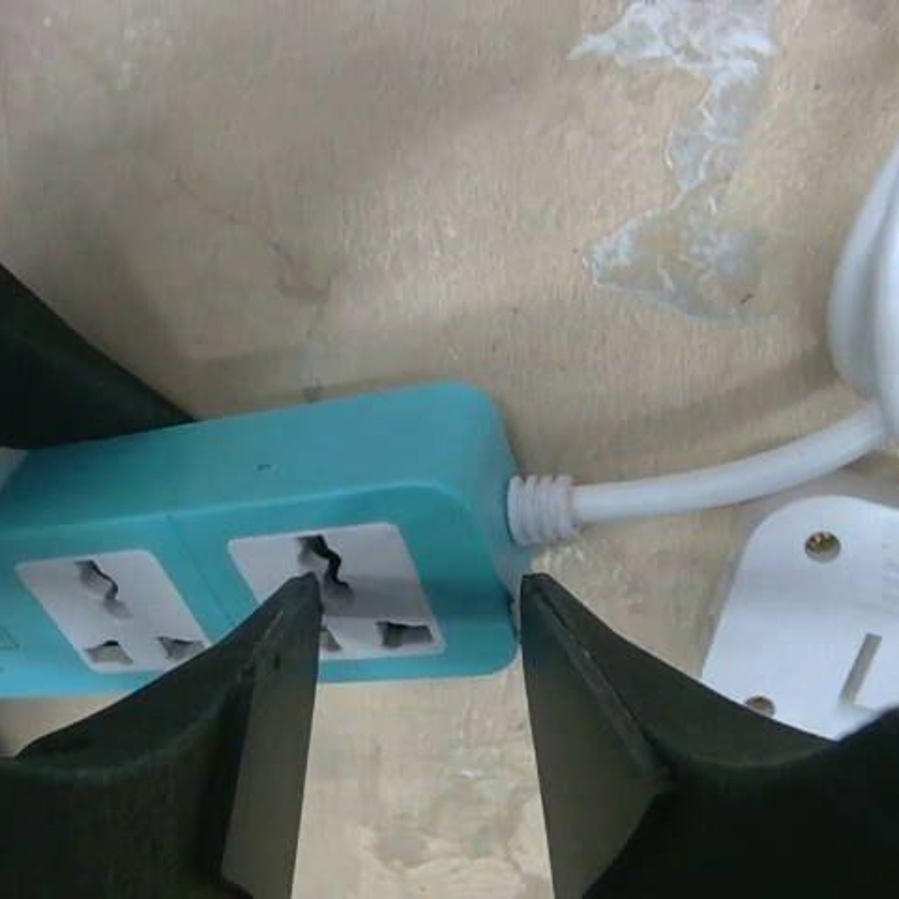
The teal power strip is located 78 mm from the end effector's fingertips.
